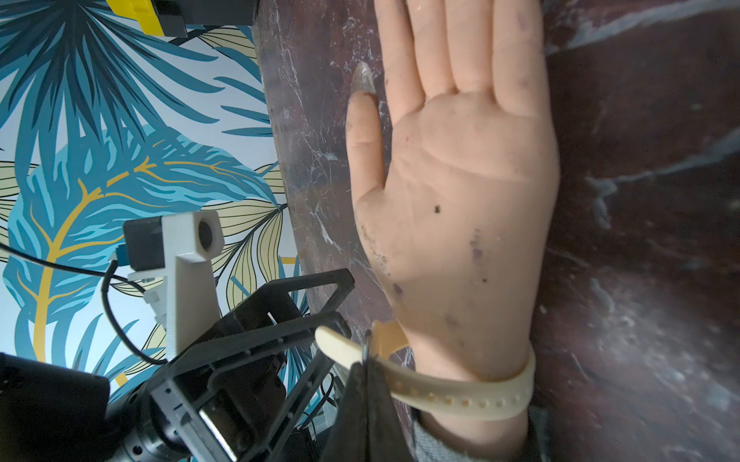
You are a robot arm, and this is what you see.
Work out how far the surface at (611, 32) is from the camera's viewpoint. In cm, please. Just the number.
7.1
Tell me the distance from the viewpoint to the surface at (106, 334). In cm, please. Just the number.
49.1
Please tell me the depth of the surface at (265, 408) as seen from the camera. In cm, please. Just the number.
13.8
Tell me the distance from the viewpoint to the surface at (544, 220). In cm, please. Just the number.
8.2
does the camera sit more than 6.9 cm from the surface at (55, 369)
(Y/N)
Y.
